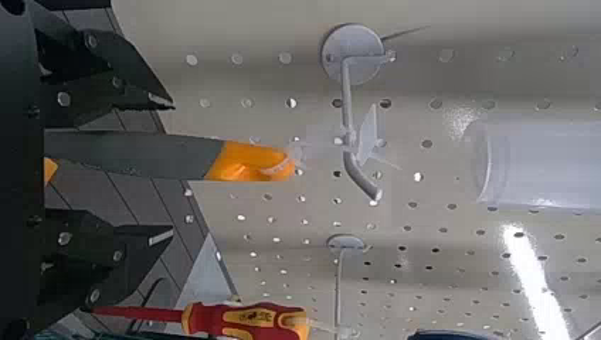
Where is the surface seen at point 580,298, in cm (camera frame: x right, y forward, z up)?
(26.3, 29.0, -11.8)

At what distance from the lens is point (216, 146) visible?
0.382 ft

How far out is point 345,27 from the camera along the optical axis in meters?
0.158

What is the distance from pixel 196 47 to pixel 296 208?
144 mm

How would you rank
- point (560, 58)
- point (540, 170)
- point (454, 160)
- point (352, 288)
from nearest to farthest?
point (540, 170) < point (560, 58) < point (454, 160) < point (352, 288)

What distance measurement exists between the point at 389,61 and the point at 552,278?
260 mm

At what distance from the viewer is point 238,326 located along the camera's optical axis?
0.231 m

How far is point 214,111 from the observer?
8.15 inches

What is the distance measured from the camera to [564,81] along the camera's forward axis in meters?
0.162

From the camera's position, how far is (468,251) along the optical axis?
267 millimetres

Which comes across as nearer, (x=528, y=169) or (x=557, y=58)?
(x=528, y=169)

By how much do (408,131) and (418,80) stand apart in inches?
1.35

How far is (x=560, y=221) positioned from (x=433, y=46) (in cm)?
17.6

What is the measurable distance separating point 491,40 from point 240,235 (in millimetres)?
249

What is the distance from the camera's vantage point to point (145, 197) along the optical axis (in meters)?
0.618

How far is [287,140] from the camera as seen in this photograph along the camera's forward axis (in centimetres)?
21.5

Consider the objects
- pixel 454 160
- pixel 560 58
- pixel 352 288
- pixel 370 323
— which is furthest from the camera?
pixel 370 323

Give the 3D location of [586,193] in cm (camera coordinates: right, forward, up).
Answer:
(8.8, 9.4, -0.6)

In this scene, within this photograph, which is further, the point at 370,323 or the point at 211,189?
the point at 370,323

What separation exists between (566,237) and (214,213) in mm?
290

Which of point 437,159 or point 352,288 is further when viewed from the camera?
point 352,288

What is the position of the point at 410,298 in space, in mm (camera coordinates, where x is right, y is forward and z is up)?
(117, 333, -136)

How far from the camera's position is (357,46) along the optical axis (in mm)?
163
